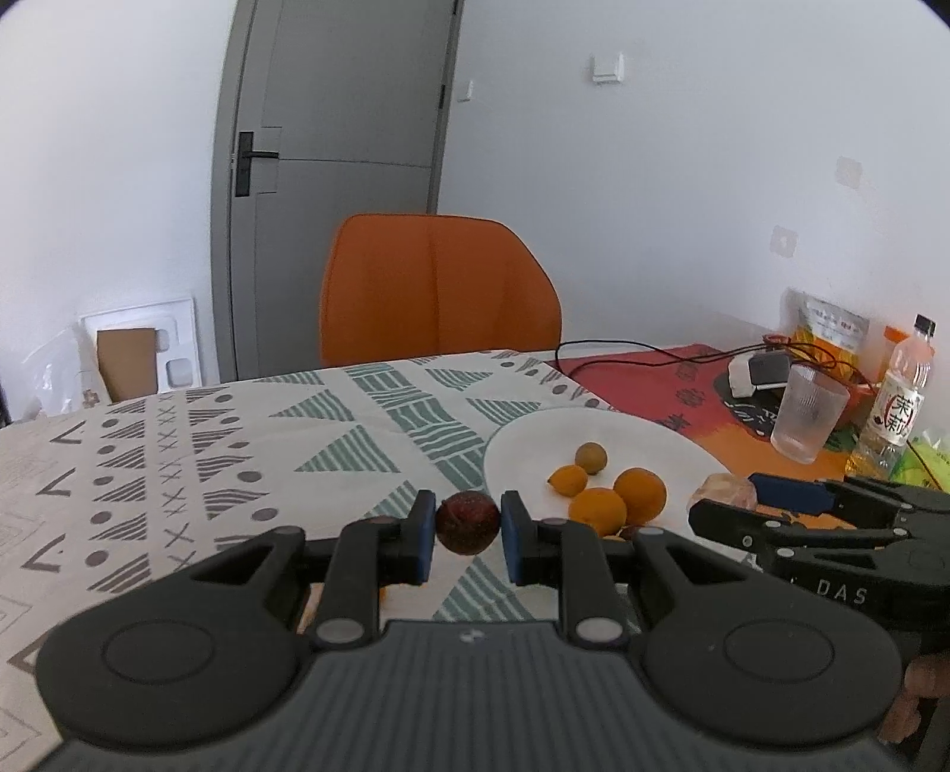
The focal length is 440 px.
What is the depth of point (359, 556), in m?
0.082
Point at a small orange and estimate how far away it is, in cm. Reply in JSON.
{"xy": [598, 508], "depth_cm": 27.1}
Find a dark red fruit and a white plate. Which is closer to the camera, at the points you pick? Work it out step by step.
Dark red fruit: at (466, 518), depth ≈ 12.8 cm
White plate: at (522, 454), depth ≈ 33.2 cm
Depths: 12.8 < 33.2
Closer: dark red fruit
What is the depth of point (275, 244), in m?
1.414
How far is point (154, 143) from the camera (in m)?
1.004
